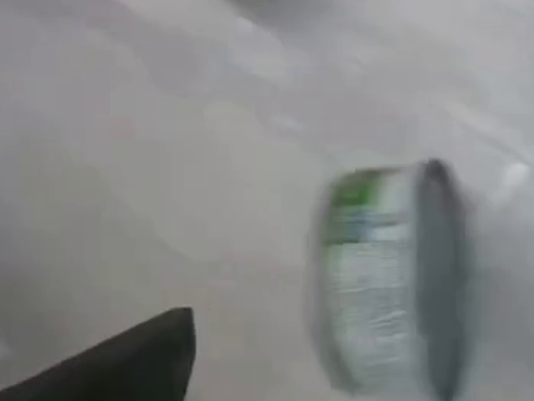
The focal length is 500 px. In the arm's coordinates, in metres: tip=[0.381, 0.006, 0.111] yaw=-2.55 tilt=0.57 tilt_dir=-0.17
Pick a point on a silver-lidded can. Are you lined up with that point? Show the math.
Silver-lidded can: pixel (389, 302)
Going straight down, the gripper lands at: (428, 311)
Error right in the picture ~ -0.010 m
Error up in the picture ~ 0.003 m
Picture right, in the arm's axes = (cos(yaw), sin(yaw)) = (cos(-2.55), sin(-2.55)) = (-0.830, -0.558)
Picture up, in the arm's axes = (-sin(yaw), cos(yaw)) = (0.558, -0.830)
Move = error right * picture right + error up * picture up = -0.010 * (-0.830, -0.558) + 0.003 * (0.558, -0.830) = (0.010, 0.003) m
Goal = tip + move = (0.381, 0.006) + (0.010, 0.003) = (0.391, 0.009) m
Length of the move = sqrt(0.010**2 + 0.003**2) = 0.010 m
Lined up (within 0.02 m)? 0.010 < 0.02, so yes
